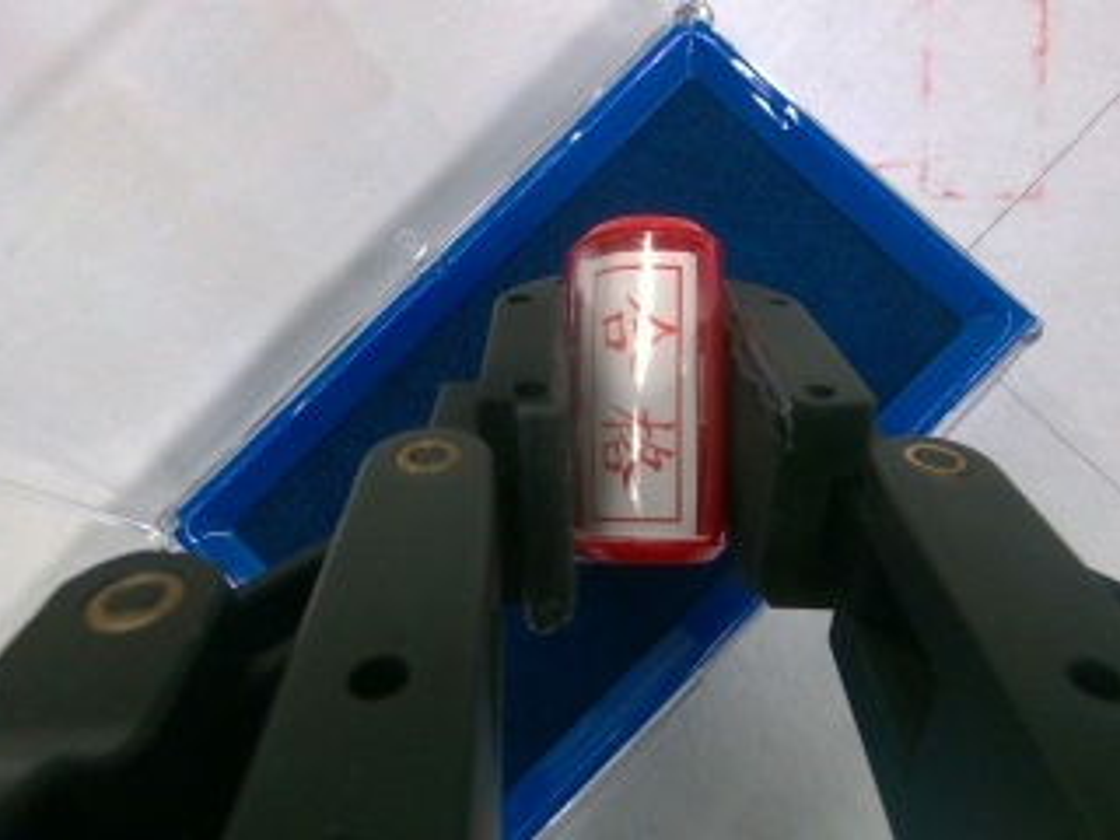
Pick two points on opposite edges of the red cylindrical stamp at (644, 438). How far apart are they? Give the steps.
True span ≈ 4.7 cm
Endpoints: (644, 218), (644, 561)
Span in the image = 561 - 218 = 343 px
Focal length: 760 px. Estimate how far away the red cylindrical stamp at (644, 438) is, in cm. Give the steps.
Depth = focal length * true span / span in the image = 760 * 4.7 / 343 = 10.4 cm
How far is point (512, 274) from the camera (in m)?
0.139
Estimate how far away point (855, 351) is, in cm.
13.2
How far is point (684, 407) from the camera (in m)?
0.102
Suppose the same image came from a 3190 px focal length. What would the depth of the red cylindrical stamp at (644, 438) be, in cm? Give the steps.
Depth = focal length * true span / span in the image = 3190 * 4.7 / 343 = 43.7 cm
